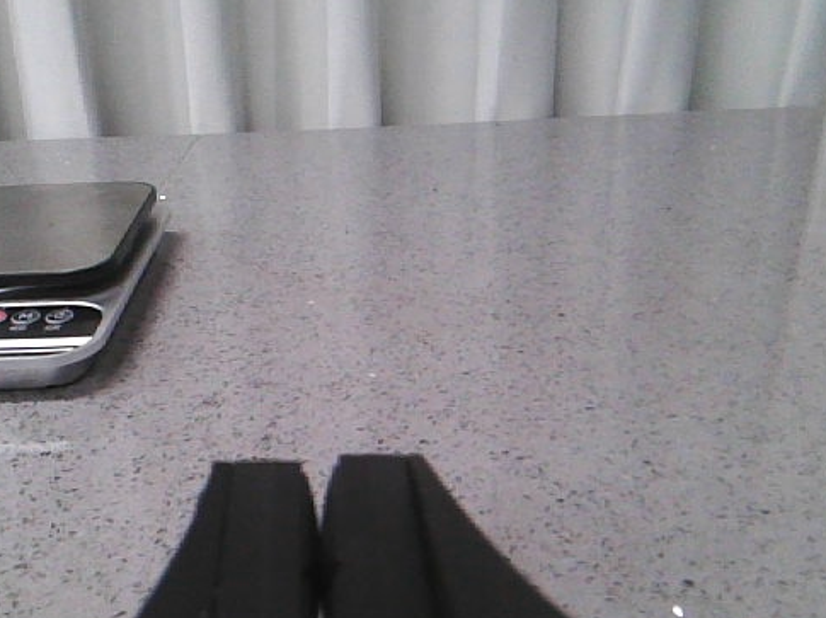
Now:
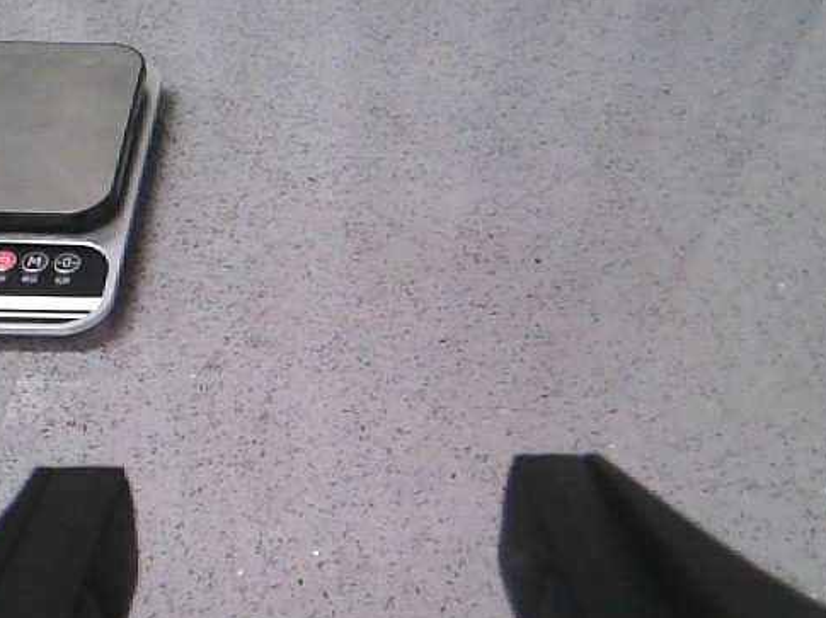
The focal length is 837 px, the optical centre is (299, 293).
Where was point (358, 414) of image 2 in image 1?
[375, 431]
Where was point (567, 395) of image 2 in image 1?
[616, 406]
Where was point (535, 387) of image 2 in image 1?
[577, 401]
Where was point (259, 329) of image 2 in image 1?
[263, 374]
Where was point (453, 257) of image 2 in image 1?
[470, 317]
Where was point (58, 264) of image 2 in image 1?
[50, 317]
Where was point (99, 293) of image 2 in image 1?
[90, 333]
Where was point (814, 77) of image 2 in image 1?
[814, 193]
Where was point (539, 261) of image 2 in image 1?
[562, 314]
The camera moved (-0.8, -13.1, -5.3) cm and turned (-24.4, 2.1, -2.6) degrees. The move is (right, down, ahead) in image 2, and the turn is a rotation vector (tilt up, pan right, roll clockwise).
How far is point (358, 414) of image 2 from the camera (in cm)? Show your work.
In image 1: (375, 431)
Lens distortion: small
Corrected for the turn = (375, 431) rotated by (24.4, -2.1, 2.6) degrees = (347, 71)
Shift in y = 71 − 414 = -343 px
Pixels from centre = 71 − 293 = -222 px
Depth = (focal length × move down − pixels from centre × move ahead) / shift = (837 × (-13.1) − (-222) × (-5.3)) / (-343) = (-10964.7 − 1176.6) / (-343) = -12141.3 / (-343) = 35.4 cm
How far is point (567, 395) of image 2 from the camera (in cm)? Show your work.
In image 1: (616, 406)
Lens distortion: small
Corrected for the turn = (616, 406) rotated by (24.4, -2.1, 2.6) degrees = (593, 57)
Shift in y = 57 − 395 = -338 px
Pixels from centre = 57 − 293 = -236 px
Depth = (focal length × move down − pixels from centre × move ahead) / shift = (837 × (-13.1) − (-236) × (-5.3)) / (-338) = (-10964.7 − 1250.8) / (-338) = -12215.5 / (-338) = 36.1 cm
